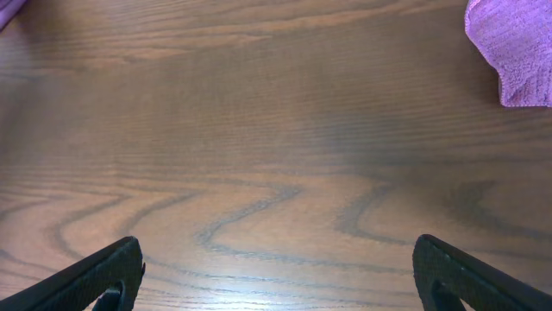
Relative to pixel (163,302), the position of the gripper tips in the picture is higher.
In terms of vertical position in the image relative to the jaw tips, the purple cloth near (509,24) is further up.
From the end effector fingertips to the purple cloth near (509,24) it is 29.6 cm.
